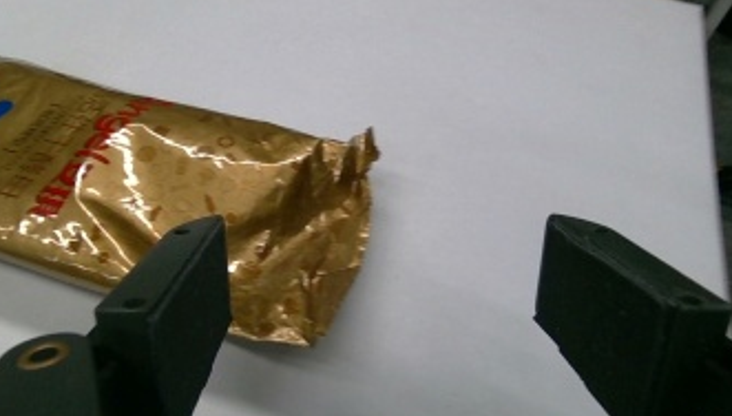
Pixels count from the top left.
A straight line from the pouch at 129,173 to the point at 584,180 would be 18.9 cm long.
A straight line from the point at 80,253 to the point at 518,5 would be 31.7 cm long.
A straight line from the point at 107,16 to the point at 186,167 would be 17.3 cm long.
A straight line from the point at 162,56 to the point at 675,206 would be 25.8 cm long.
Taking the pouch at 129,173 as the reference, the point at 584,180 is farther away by 7.1 cm.
